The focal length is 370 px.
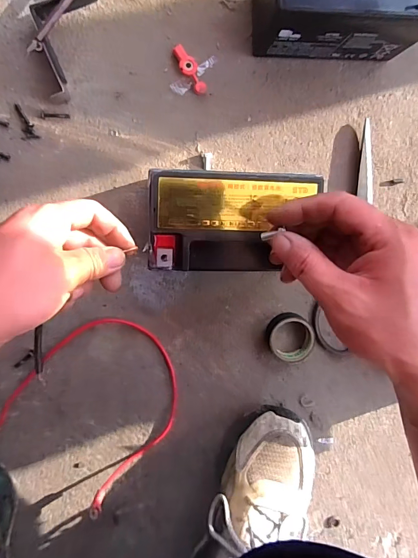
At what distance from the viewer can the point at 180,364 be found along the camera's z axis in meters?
0.414

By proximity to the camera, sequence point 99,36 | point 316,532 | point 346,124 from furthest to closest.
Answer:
point 316,532 → point 346,124 → point 99,36

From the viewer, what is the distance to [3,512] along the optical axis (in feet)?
1.322

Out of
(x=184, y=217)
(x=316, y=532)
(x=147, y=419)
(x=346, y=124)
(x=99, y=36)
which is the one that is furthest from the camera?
(x=316, y=532)

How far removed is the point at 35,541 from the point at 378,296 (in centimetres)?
44.9

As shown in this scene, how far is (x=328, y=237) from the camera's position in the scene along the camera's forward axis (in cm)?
26.6

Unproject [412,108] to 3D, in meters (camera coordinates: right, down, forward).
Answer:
(0.218, -0.183, 0.379)

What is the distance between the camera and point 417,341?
206 millimetres

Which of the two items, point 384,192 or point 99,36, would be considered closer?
point 99,36

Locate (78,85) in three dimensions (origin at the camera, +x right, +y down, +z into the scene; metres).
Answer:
(-0.125, -0.186, 0.342)

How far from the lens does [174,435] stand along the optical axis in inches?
16.81

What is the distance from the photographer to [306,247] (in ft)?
0.750

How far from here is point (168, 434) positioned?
1.398ft

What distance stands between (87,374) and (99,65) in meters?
0.313

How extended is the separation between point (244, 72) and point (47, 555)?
554mm

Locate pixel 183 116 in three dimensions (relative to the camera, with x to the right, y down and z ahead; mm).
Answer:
(-25, -163, 358)

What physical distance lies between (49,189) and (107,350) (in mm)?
176

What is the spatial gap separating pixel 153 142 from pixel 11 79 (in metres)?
0.141

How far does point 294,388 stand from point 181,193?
0.269 metres

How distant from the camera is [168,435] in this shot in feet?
1.397

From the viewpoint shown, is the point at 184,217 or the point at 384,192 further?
the point at 384,192

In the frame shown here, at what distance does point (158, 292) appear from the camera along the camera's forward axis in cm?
39.6

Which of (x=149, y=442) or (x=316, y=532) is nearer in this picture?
(x=149, y=442)
